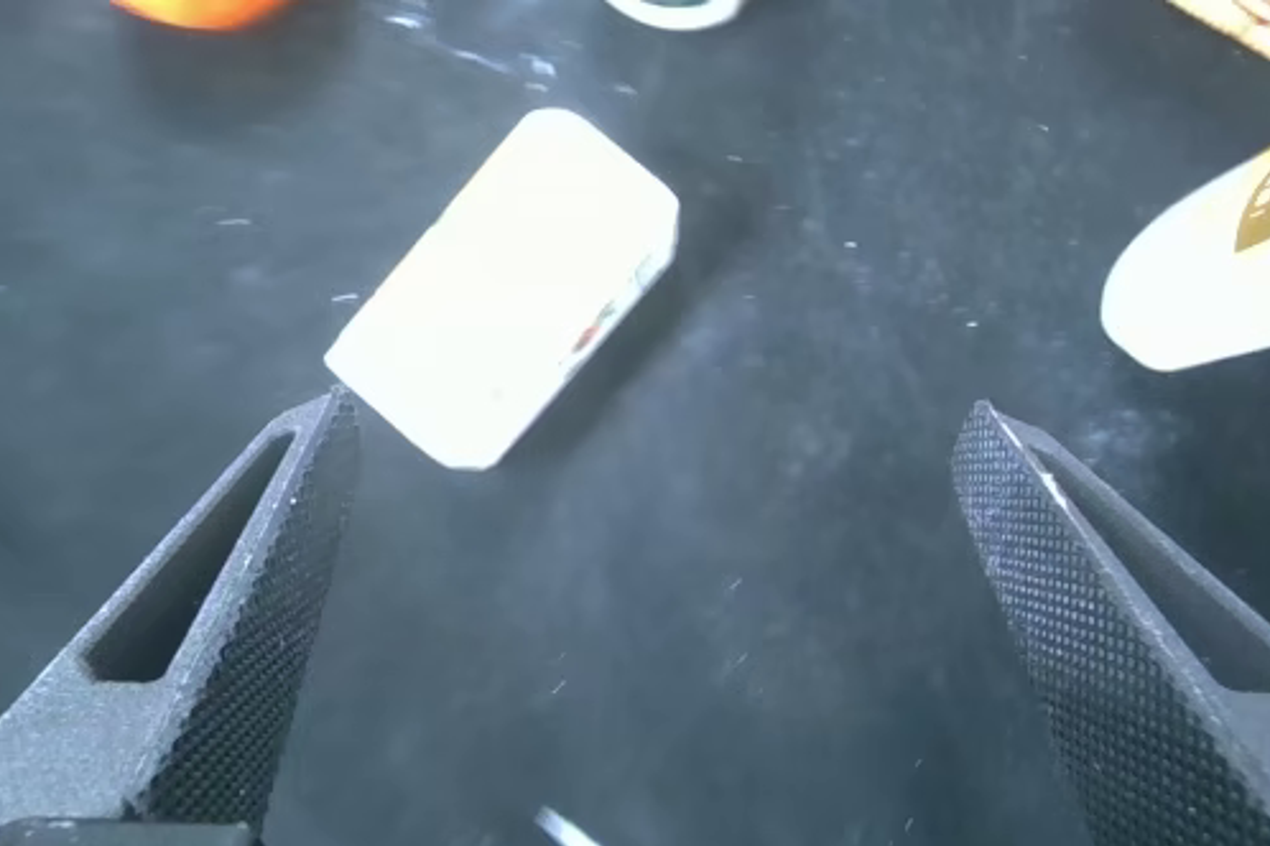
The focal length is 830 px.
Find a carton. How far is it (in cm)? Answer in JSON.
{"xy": [506, 289], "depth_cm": 19.1}
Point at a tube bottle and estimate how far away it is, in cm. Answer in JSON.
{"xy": [1261, 256], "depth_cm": 16.2}
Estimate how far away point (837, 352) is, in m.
0.220
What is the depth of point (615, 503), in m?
0.225
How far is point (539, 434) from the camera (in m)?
0.228
